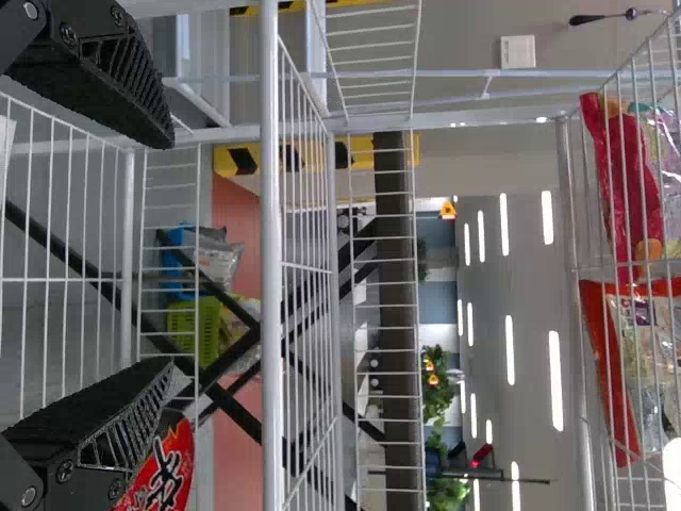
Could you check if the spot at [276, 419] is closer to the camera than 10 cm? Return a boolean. false
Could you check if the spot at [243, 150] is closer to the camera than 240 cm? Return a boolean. true
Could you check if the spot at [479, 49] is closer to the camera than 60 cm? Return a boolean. false
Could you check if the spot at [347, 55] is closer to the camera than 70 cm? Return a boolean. false
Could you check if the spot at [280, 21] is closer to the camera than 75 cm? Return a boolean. false
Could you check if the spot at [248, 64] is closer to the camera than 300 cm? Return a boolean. true
